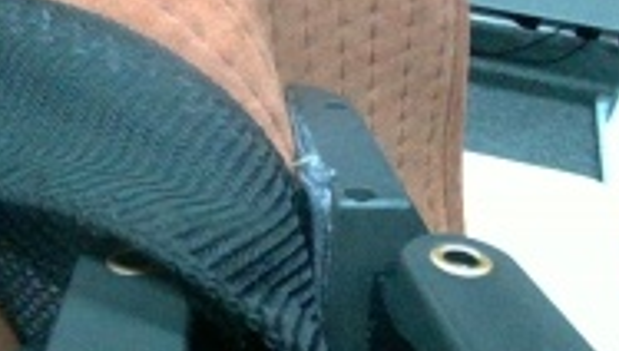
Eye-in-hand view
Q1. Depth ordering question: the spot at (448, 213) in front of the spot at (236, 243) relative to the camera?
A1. No

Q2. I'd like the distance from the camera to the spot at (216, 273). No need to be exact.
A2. 74mm

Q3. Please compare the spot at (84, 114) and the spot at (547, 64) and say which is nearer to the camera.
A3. The spot at (84, 114)

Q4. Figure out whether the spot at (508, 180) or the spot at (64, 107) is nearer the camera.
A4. The spot at (64, 107)

